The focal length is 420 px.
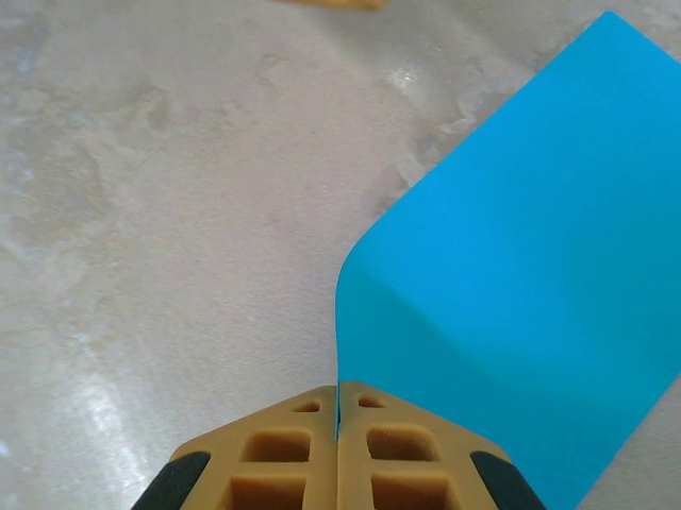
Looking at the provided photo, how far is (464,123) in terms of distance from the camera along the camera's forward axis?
0.171 m

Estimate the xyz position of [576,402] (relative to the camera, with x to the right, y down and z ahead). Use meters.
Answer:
(0.073, 0.046, 0.128)

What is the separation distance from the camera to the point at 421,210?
154 mm

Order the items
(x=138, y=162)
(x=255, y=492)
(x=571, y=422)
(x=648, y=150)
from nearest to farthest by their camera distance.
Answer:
(x=255, y=492) → (x=571, y=422) → (x=648, y=150) → (x=138, y=162)

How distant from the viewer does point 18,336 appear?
155 mm

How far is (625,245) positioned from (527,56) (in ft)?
0.307

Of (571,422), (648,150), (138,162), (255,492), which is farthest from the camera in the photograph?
(138,162)

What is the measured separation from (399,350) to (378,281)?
0.082ft

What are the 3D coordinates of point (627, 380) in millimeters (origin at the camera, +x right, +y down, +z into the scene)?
(90, 40, 129)

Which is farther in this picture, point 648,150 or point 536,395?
point 648,150

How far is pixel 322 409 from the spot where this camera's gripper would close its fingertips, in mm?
16

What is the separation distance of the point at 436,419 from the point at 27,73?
0.241 m

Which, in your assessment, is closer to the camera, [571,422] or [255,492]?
[255,492]

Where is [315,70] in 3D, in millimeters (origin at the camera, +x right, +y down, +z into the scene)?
(-10, -82, 188)

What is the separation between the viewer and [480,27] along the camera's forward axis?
189 millimetres

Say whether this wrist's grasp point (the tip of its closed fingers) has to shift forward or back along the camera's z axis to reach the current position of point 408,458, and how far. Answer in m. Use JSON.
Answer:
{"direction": "back", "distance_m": 0.020}

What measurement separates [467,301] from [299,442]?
87 millimetres

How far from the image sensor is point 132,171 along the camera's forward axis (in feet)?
0.579

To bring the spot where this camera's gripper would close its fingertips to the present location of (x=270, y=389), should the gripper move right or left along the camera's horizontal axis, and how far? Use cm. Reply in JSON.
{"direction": "left", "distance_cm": 2.3}

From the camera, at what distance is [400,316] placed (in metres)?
0.143

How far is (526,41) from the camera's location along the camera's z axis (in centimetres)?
18.4

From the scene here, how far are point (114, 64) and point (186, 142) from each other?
0.209 feet

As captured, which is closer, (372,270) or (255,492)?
(255,492)

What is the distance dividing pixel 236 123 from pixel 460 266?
4.37 inches

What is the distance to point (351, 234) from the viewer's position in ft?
0.519

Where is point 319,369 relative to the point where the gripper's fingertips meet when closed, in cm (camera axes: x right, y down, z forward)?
(-0.7, 0.6, 4.8)

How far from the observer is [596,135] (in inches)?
6.11
